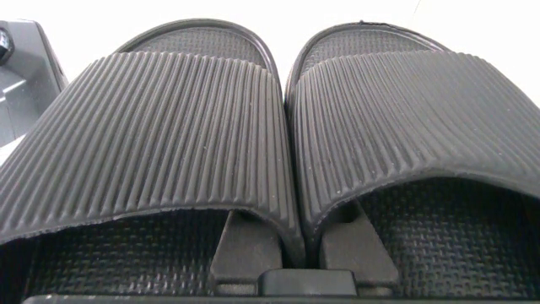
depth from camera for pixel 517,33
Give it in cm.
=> 32.8 cm
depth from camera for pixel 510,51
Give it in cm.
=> 32.2 cm
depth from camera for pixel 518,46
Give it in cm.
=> 32.2 cm
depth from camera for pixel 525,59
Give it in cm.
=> 31.5 cm
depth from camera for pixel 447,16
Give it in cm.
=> 35.5 cm
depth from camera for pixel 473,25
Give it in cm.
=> 34.3 cm
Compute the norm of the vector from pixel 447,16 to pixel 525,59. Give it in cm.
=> 10.2 cm
